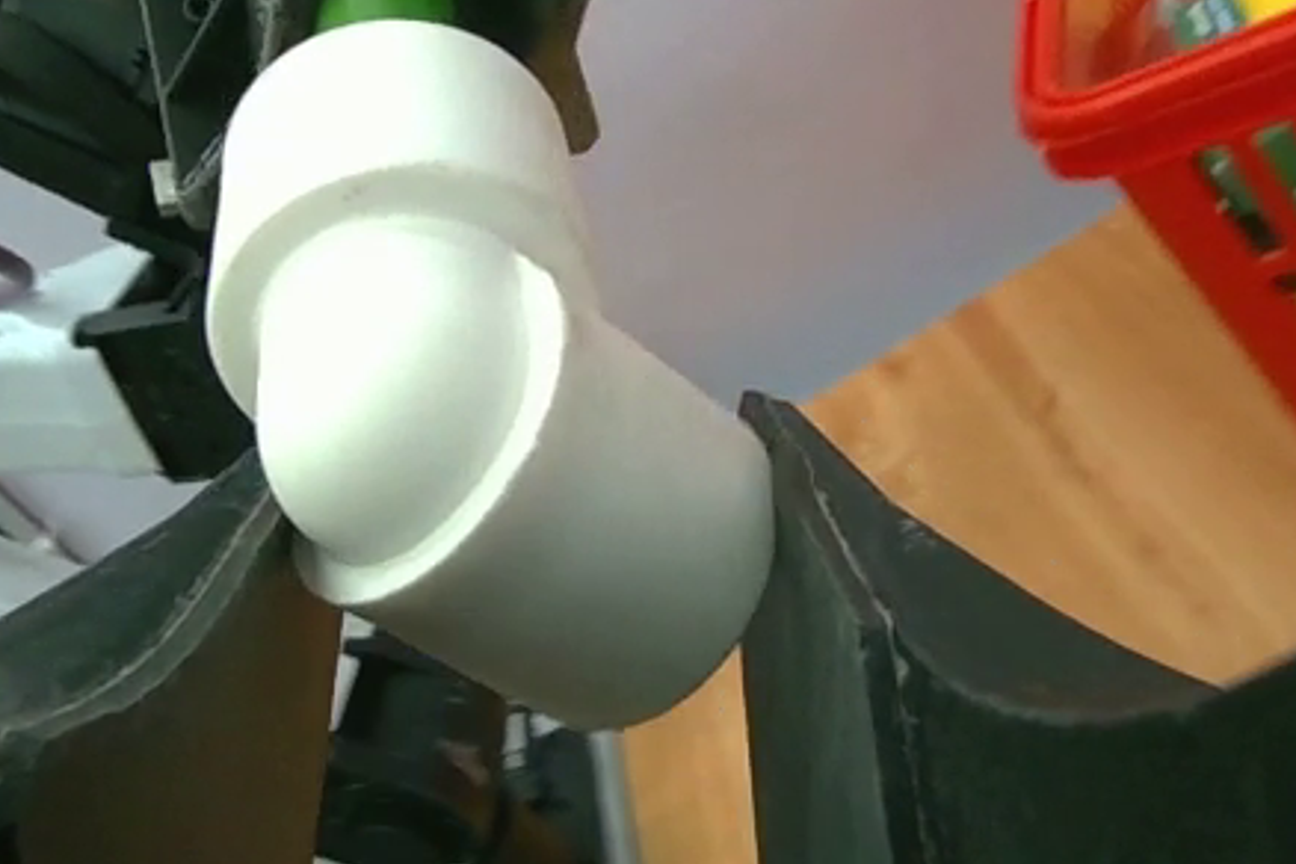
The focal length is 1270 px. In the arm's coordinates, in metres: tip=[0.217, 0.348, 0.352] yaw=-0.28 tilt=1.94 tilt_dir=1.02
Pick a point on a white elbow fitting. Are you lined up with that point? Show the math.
White elbow fitting: at (522, 489)
Going straight down, the gripper lands at: (490, 427)
Offset right in the picture ≈ 0.013 m
Offset up in the picture ≈ -0.039 m
Picture right, in the arm's axes = (cos(yaw), sin(yaw)) = (cos(-0.28), sin(-0.28)) = (0.961, -0.276)
Picture up, in the arm's axes = (-sin(yaw), cos(yaw)) = (0.276, 0.961)
Move = offset right × picture right + offset up × picture up = 0.013 × (0.961, -0.276) + (-0.039) × (0.276, 0.961) = (0.002, -0.041) m
New position = tip + move = (0.217, 0.348) + (0.002, -0.041) = (0.219, 0.307) m
Length of the move = √(0.002² + (-0.041)²) = 0.041 m
Lined up (within 0.02 m)? 0.041 ≥ 0.02, so no
